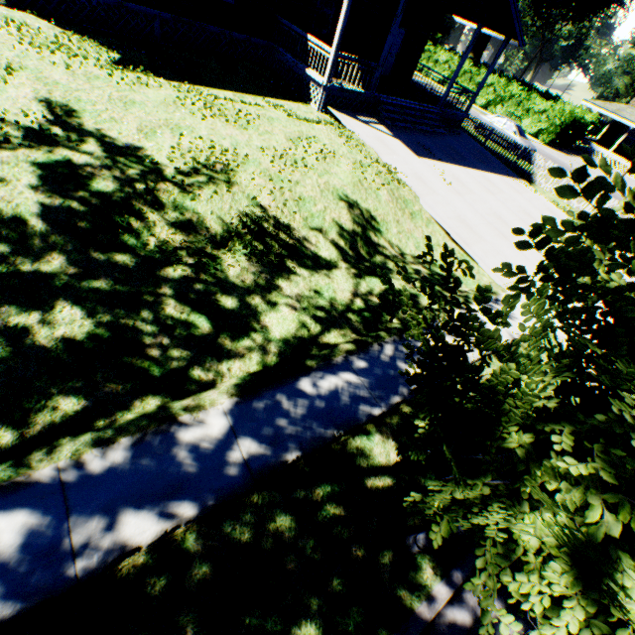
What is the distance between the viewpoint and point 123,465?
3.56m

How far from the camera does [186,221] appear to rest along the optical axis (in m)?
6.29

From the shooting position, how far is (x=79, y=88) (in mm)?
7801

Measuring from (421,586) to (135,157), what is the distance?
29.1ft

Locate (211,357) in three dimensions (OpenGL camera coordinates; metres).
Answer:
(-1.63, -0.62, -4.90)

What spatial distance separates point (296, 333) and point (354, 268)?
269cm

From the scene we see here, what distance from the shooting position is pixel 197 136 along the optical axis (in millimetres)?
8094

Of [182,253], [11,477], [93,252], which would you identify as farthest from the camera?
[182,253]

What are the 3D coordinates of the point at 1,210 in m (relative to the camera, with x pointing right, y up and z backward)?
(-4.97, 1.68, -5.00)

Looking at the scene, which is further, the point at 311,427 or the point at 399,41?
the point at 399,41

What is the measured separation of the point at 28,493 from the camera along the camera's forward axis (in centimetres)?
318

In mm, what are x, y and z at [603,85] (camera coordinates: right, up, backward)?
(71562, 57919, -79375)

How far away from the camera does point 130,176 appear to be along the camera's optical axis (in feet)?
21.0

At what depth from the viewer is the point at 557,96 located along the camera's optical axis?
50.6m

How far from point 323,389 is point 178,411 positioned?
2107 mm

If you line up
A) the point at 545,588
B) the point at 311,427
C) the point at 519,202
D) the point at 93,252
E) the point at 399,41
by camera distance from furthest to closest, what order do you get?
the point at 399,41
the point at 519,202
the point at 93,252
the point at 311,427
the point at 545,588

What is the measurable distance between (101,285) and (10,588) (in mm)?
3746

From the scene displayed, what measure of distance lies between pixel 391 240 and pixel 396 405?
510 cm

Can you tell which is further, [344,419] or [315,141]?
[315,141]

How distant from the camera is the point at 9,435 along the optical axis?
352cm

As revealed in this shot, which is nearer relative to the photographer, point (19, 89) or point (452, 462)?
point (452, 462)

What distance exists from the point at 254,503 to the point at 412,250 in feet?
24.8

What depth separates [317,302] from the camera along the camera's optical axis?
6441mm
